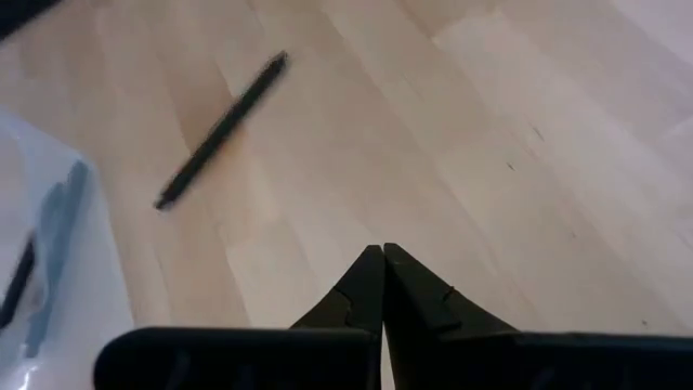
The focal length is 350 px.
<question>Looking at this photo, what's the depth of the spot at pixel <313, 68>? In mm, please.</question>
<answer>244 mm</answer>
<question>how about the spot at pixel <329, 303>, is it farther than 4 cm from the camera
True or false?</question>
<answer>True</answer>
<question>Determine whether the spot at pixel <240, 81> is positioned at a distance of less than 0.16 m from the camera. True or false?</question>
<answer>False</answer>
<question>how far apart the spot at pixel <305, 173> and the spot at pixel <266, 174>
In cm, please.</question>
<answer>2.7 cm</answer>
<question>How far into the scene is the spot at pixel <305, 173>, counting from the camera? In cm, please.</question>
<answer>22.0 cm</answer>
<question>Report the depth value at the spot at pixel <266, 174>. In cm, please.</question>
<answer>22.7 cm</answer>
